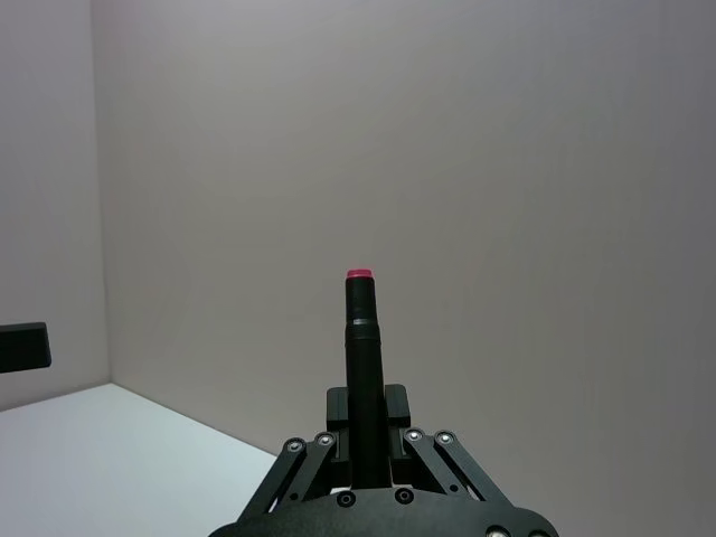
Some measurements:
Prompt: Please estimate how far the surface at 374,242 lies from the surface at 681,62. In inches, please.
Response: 11.1 in

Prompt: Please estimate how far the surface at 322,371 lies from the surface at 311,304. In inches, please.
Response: 3.2 in

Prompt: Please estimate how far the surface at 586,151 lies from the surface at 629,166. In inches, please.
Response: 1.2 in

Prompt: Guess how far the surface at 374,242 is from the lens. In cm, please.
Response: 45.9 cm

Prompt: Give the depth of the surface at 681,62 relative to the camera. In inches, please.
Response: 11.7 in

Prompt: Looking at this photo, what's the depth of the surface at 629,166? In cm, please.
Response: 32.1 cm

